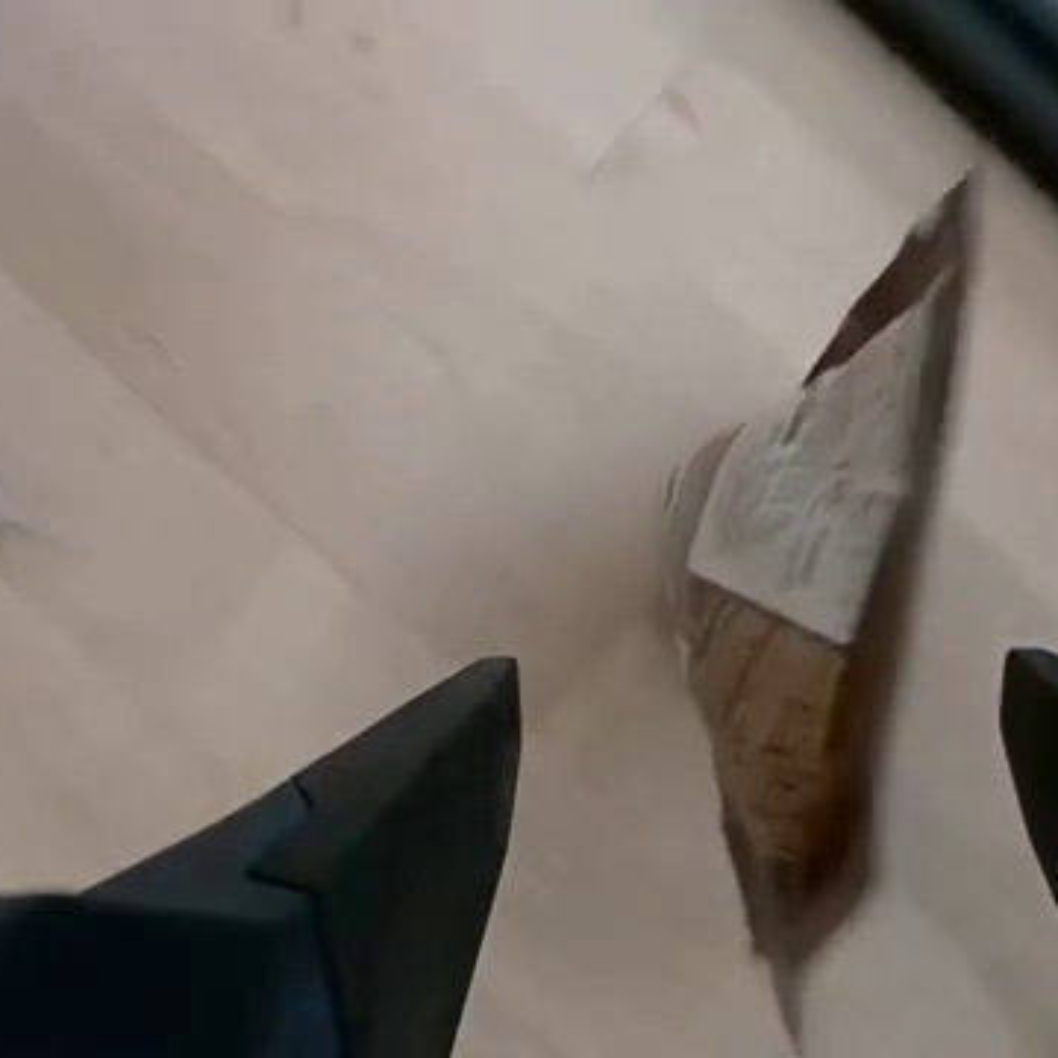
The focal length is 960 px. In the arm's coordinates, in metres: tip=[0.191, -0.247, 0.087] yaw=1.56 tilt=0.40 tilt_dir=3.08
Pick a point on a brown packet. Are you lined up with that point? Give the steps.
Brown packet: at (800, 495)
Going straight down, the gripper lands at: (756, 694)
Gap right in the image ≈ 0.006 m
Gap up in the image ≈ 0.023 m
Image right, in the arm's axes = (cos(yaw), sin(yaw)) = (cos(1.56), sin(1.56)) = (0.011, 1.000)
Image up, in the arm's axes = (-sin(yaw), cos(yaw)) = (-1.000, 0.011)
Move = gap right × image right + gap up × image up = 0.006 × (0.011, 1.000) + 0.023 × (-1.000, 0.011) = (-0.023, 0.006) m
Goal = tip + move = (0.191, -0.247) + (-0.023, 0.006) = (0.168, -0.241) m
Distance to move = √((-0.023)² + 0.006²) = 0.024 m
Lined up (within 0.02 m)? 0.024 ≥ 0.02, so no
